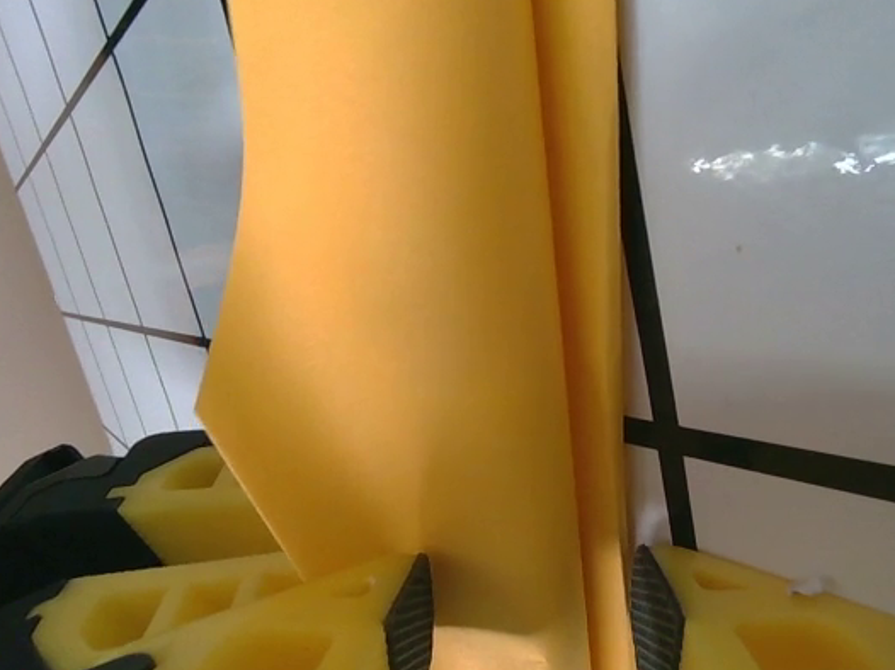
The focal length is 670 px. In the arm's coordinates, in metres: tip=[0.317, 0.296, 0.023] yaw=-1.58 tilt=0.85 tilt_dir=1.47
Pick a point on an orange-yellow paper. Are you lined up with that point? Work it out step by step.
Orange-yellow paper: at (410, 395)
Where the gripper would land if lowered straight down: (533, 583)
Offset right in the image ≈ -0.014 m
Offset up in the image ≈ 0.027 m
Image right, in the arm's axes = (cos(yaw), sin(yaw)) = (cos(-1.58), sin(-1.58)) = (-0.009, -1.000)
Image up, in the arm's axes = (-sin(yaw), cos(yaw)) = (1.000, -0.009)
Move = offset right × image right + offset up × image up = -0.014 × (-0.009, -1.000) + 0.027 × (1.000, -0.009) = (0.027, 0.014) m
Target = tip + move = (0.317, 0.296) + (0.027, 0.014) = (0.344, 0.310) m
Distance to move = √(0.027² + 0.014²) = 0.030 m
Lined up (within 0.02 m)? 0.030 ≥ 0.02, so no
